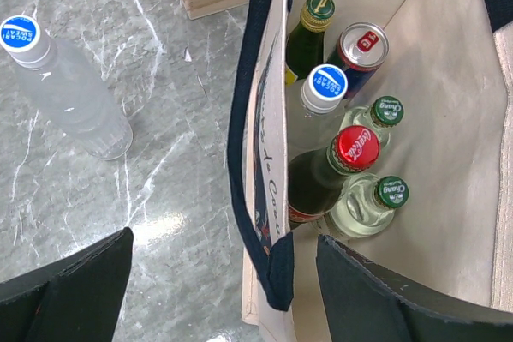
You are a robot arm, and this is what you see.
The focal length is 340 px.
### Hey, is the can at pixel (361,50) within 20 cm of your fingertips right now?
nope

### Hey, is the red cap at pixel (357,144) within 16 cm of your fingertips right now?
yep

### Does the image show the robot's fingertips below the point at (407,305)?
nope

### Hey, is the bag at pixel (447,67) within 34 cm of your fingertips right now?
yep

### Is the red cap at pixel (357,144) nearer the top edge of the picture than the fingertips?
yep

